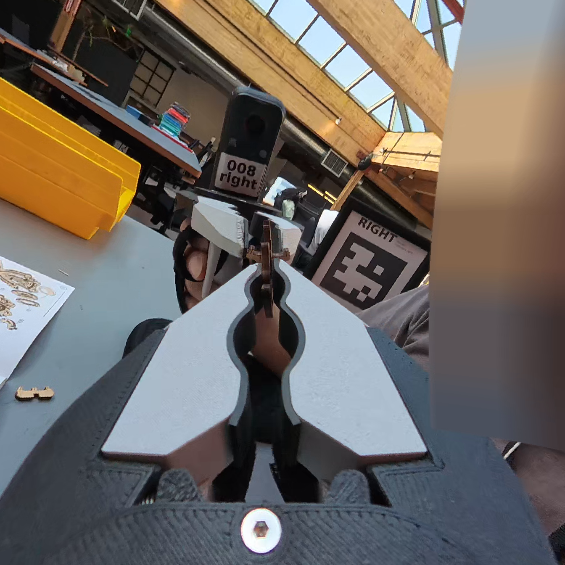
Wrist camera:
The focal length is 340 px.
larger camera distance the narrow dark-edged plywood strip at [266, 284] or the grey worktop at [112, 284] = The grey worktop
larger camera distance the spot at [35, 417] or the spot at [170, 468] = The spot at [35, 417]
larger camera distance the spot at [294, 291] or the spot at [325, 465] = The spot at [294, 291]
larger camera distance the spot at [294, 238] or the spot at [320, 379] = The spot at [294, 238]
